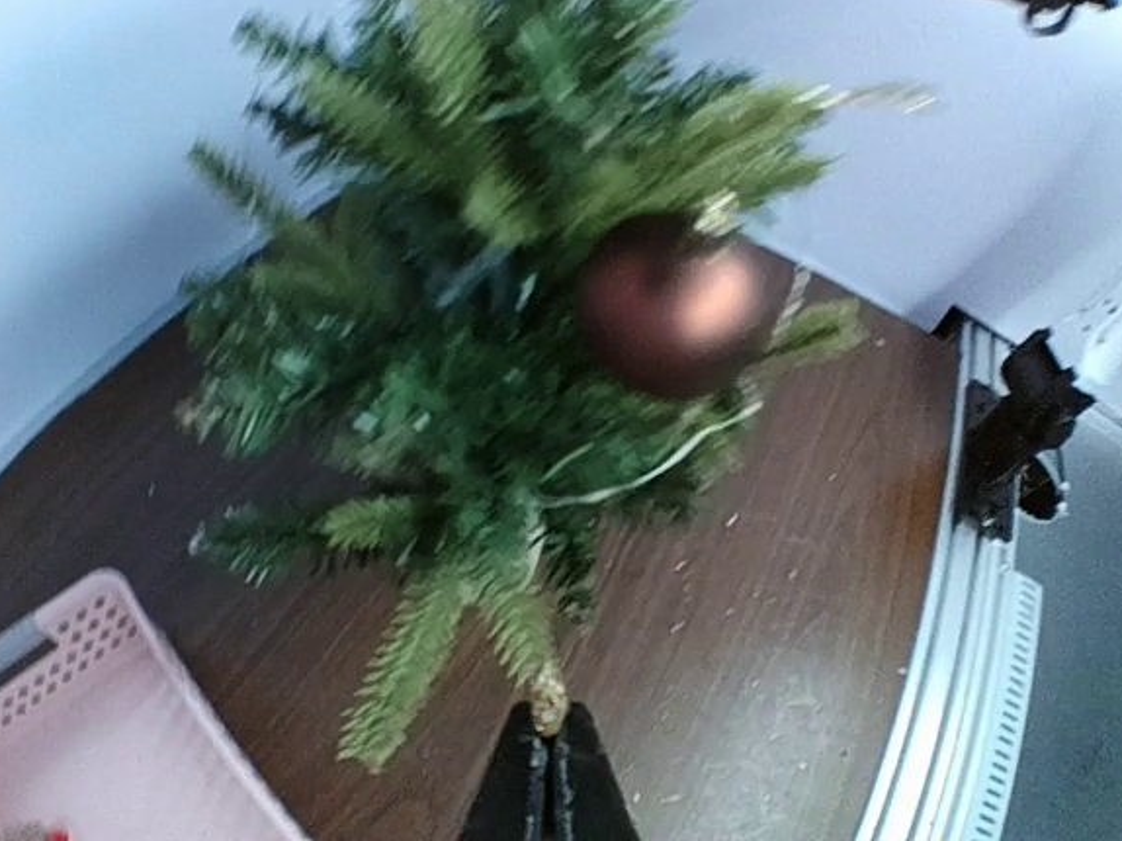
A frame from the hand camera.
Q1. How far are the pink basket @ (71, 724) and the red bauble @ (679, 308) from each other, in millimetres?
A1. 455 mm

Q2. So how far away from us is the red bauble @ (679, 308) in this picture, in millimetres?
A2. 145 mm

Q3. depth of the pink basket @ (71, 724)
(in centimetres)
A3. 32.2 cm

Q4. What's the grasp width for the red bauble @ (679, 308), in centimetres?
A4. 4.7 cm

